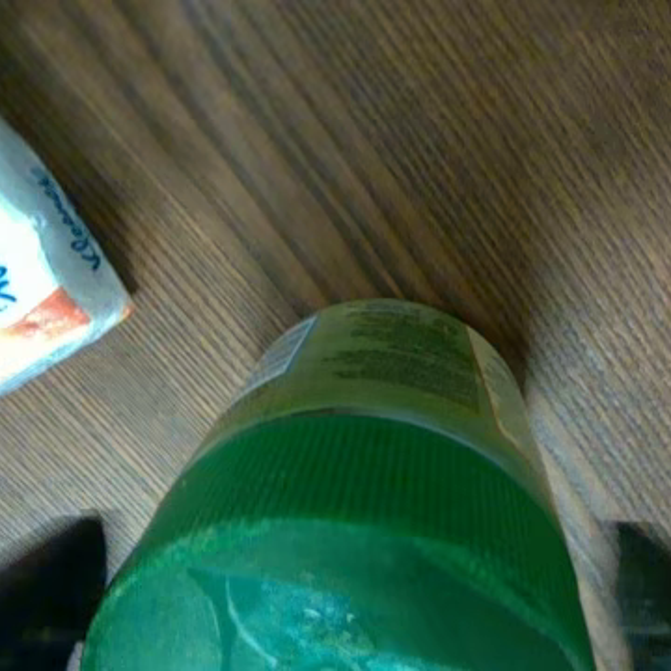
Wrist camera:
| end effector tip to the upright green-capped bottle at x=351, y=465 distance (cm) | 3 |
